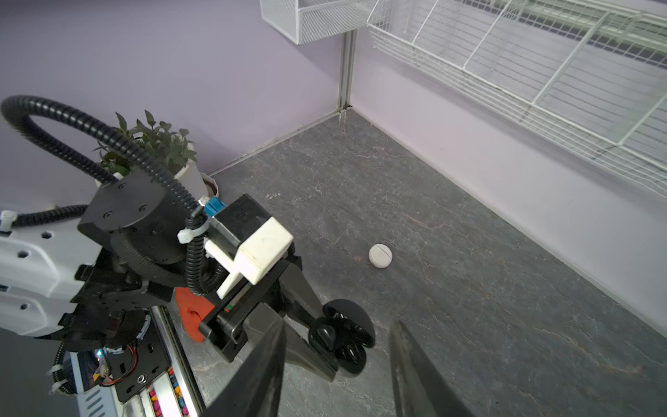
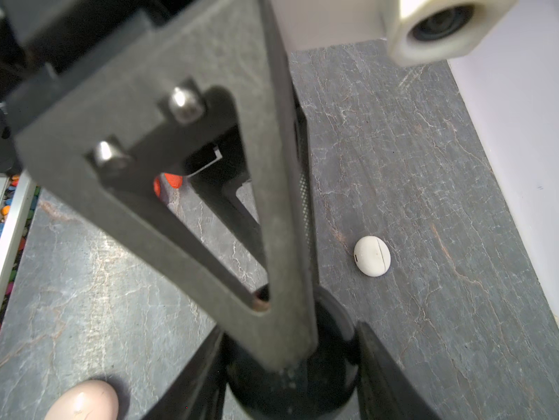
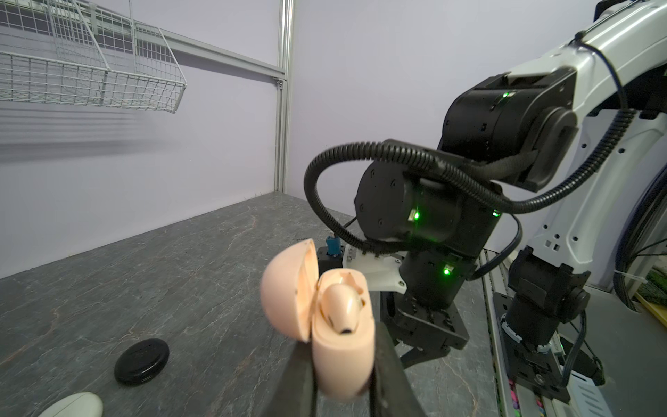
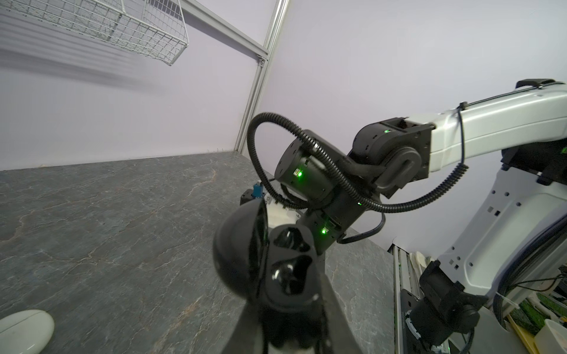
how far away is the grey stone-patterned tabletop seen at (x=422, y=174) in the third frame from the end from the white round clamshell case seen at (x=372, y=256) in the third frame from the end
19.7 centimeters

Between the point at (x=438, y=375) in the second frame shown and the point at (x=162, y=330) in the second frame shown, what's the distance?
32.9 centimeters

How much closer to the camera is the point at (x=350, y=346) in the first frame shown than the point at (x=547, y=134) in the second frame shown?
21.4 centimeters

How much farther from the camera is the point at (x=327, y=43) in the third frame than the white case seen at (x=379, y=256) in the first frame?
24.5 centimeters

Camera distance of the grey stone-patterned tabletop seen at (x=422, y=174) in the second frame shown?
39.8 centimeters

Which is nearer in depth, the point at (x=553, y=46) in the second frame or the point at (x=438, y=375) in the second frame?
the point at (x=438, y=375) in the second frame

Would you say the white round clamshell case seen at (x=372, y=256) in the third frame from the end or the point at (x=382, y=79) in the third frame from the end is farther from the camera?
the point at (x=382, y=79) in the third frame from the end

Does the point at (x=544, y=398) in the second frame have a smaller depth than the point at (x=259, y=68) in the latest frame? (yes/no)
yes

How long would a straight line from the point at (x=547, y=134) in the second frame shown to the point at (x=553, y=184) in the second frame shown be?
8.4 centimeters

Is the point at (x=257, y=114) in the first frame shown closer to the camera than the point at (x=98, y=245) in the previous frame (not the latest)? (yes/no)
no

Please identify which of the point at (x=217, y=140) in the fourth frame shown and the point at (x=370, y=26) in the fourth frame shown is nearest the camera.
the point at (x=370, y=26) in the fourth frame shown

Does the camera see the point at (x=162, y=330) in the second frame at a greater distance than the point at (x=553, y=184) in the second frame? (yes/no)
no

